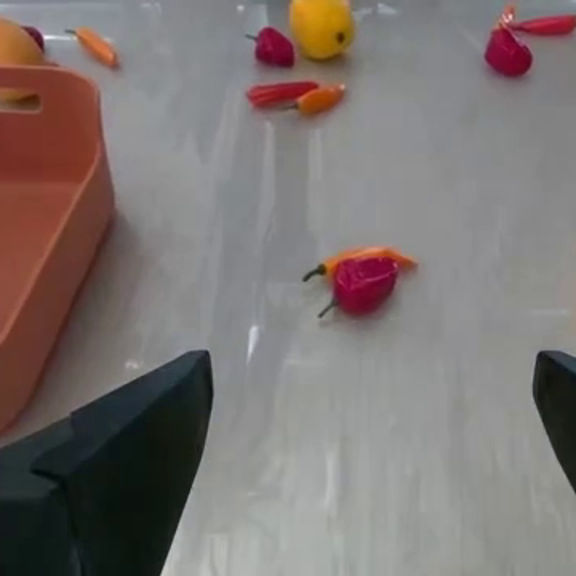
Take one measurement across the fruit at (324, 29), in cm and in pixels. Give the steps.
Real size ≈ 5.1 cm
Opposite edges: (292, 29), (354, 29)
Size in pixels = 354 − 292 = 62 px
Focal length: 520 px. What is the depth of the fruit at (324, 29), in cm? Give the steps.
Distance from the camera = focal length × real size ÷ size in pixels = 520 × 5.1 ÷ 62 = 42.8 cm
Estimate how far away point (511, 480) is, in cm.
22.5
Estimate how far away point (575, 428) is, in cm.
9.3
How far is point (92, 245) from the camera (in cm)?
29.1
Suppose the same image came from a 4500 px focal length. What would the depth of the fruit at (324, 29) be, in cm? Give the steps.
Distance from the camera = focal length × real size ÷ size in pixels = 4500 × 5.1 ÷ 62 = 370.2 cm
